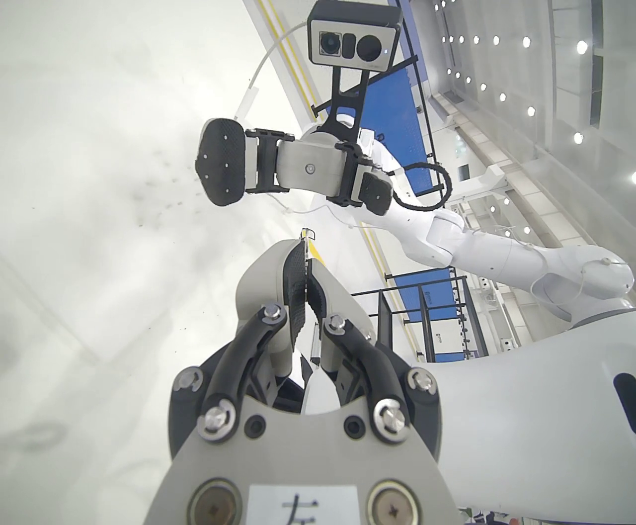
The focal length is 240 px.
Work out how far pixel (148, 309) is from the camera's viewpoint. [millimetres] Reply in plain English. The depth of pixel (148, 309) is 209mm.
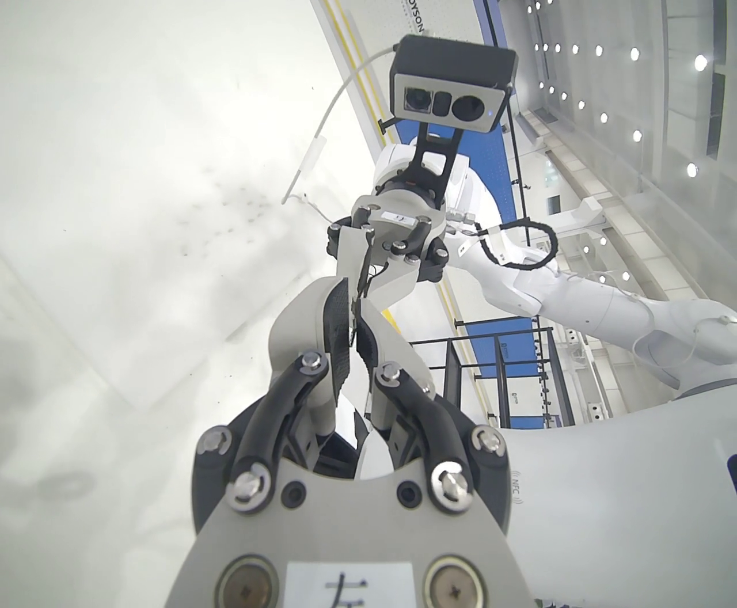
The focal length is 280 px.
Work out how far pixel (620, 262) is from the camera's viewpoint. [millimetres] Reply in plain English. The depth of pixel (620, 262) is 4230mm.
